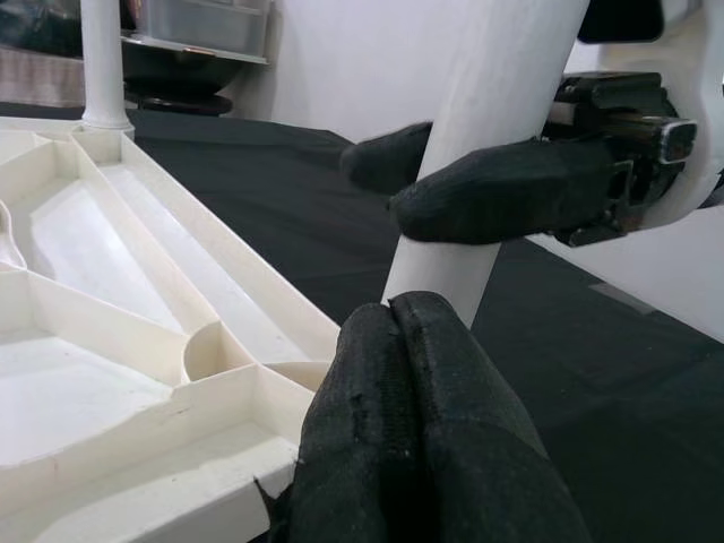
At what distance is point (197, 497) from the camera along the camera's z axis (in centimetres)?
15.0

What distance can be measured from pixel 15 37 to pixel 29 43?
26 millimetres

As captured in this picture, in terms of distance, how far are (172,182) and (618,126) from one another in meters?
0.344

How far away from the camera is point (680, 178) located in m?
0.146

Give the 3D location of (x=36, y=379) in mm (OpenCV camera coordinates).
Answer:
(-151, 50, 204)

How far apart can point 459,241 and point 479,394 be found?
0.261ft

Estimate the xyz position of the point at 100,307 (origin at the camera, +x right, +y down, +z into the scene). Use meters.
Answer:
(-0.132, 0.019, 0.221)

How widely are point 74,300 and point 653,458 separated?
1.070ft

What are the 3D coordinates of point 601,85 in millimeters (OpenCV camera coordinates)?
(73, -58, 146)

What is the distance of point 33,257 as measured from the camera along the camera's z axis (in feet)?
0.918

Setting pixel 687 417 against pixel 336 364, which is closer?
pixel 336 364

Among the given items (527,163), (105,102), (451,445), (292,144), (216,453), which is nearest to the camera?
(451,445)

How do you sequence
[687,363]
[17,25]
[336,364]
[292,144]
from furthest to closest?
[17,25], [292,144], [687,363], [336,364]

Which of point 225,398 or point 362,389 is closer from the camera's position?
point 362,389

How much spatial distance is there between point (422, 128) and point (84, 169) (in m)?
0.377

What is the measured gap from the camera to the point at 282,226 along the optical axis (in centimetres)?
45.5

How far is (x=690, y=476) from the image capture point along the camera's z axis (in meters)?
0.258

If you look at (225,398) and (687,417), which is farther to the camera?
(687,417)

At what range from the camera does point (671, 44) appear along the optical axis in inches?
5.85

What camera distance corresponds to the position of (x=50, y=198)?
361mm

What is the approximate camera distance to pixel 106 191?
36.1 centimetres

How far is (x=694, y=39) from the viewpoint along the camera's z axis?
0.143 m

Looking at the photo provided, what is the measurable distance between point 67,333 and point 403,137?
0.193 m
